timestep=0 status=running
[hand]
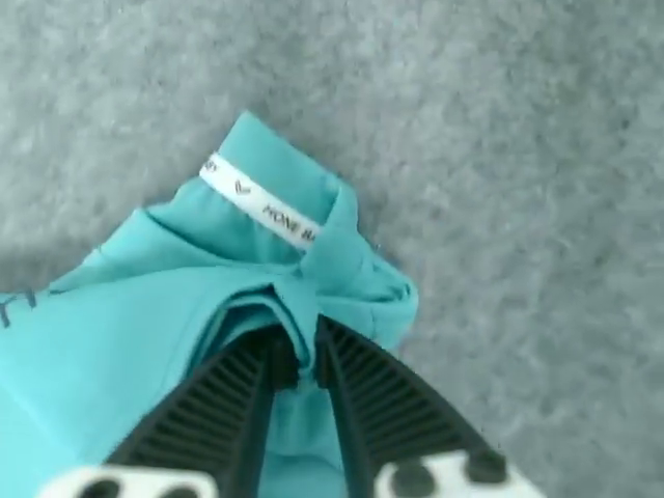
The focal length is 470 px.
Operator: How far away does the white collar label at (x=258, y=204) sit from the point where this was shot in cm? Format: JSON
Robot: {"answer_cm": 15.2}
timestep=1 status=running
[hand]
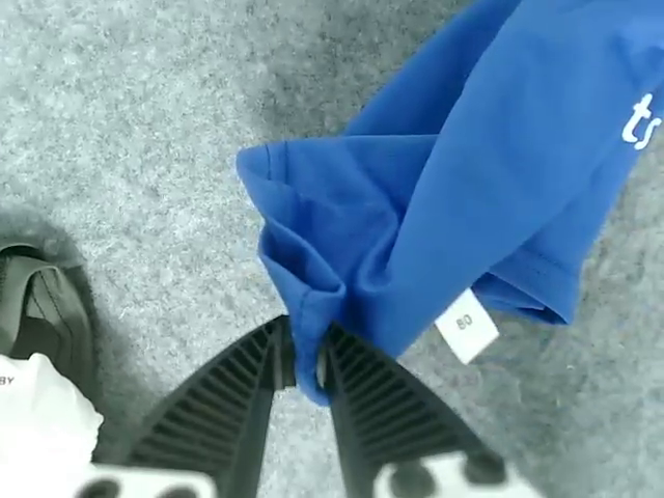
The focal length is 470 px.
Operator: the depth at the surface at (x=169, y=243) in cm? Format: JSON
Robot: {"answer_cm": 21.8}
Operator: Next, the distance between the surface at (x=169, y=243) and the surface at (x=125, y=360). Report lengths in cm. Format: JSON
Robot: {"answer_cm": 6.6}
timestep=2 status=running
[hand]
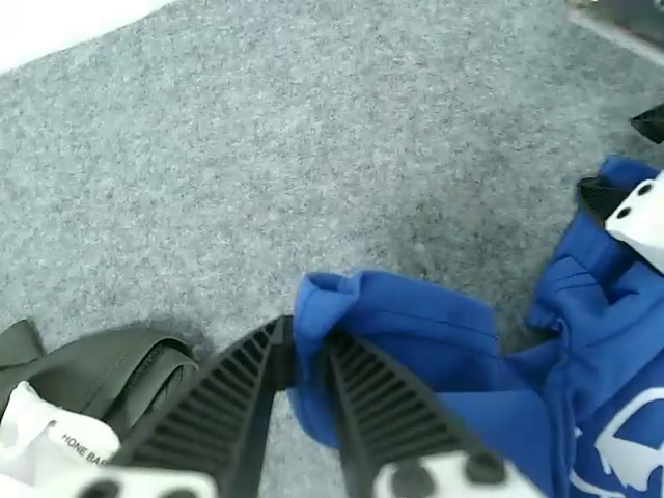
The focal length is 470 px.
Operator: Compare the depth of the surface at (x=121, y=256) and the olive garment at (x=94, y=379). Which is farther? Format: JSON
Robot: {"answer": "surface at (x=121, y=256)"}
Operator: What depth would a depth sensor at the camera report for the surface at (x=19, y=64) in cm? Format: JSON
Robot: {"answer_cm": 33.2}
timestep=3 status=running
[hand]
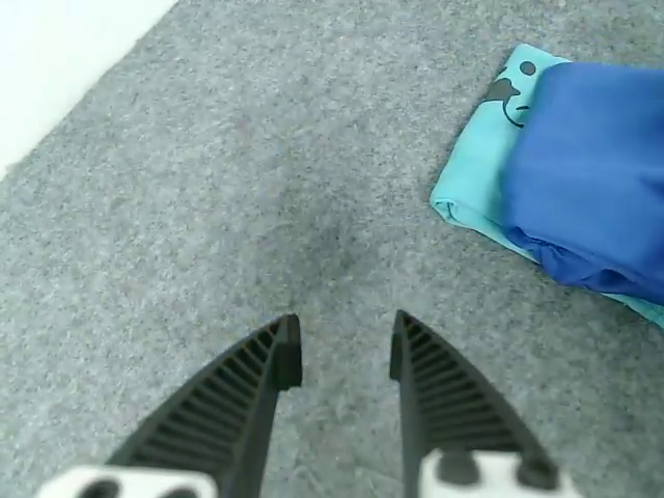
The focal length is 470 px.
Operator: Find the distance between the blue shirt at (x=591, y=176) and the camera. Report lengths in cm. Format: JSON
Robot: {"answer_cm": 24.7}
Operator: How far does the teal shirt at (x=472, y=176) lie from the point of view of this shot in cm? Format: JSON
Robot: {"answer_cm": 27.9}
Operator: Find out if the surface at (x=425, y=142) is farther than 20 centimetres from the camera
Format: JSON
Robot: {"answer": true}
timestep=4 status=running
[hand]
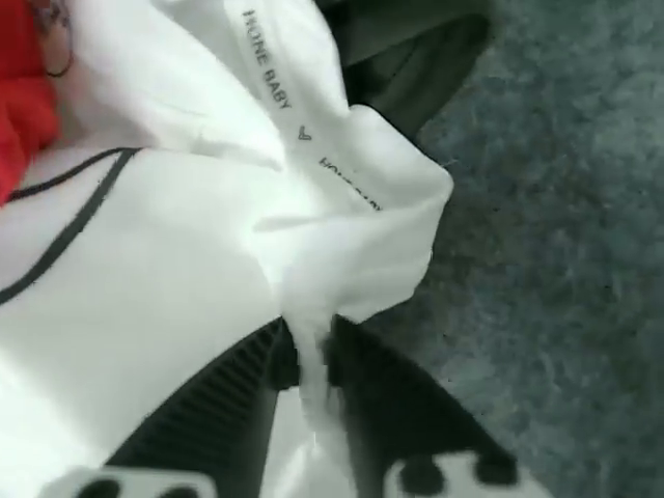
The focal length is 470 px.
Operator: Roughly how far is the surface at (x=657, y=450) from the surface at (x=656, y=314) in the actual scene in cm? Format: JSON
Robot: {"answer_cm": 4.9}
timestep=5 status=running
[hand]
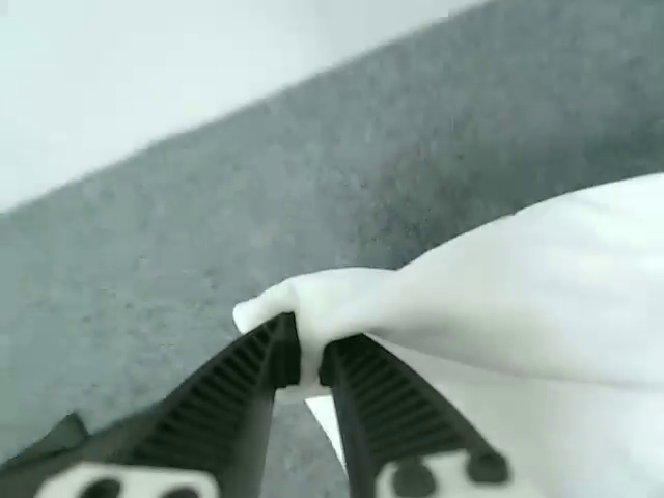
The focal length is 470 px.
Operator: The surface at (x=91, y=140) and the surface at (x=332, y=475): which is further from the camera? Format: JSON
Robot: {"answer": "surface at (x=91, y=140)"}
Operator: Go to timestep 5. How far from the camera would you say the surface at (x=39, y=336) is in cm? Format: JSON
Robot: {"answer_cm": 36.4}
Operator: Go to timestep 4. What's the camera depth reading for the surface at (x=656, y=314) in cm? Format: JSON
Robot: {"answer_cm": 15.8}
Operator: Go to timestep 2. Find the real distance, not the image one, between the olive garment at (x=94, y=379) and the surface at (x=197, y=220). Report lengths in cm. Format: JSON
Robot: {"answer_cm": 9.7}
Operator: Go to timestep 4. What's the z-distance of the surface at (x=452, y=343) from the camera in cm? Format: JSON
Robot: {"answer_cm": 16.1}
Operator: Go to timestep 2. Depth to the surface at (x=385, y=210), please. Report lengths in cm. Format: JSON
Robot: {"answer_cm": 24.7}
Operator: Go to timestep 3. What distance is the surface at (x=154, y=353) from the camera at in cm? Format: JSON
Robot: {"answer_cm": 29.9}
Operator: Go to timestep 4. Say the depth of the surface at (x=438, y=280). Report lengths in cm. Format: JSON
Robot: {"answer_cm": 15.8}
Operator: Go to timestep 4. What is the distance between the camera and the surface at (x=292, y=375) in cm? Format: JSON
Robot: {"answer_cm": 12.4}
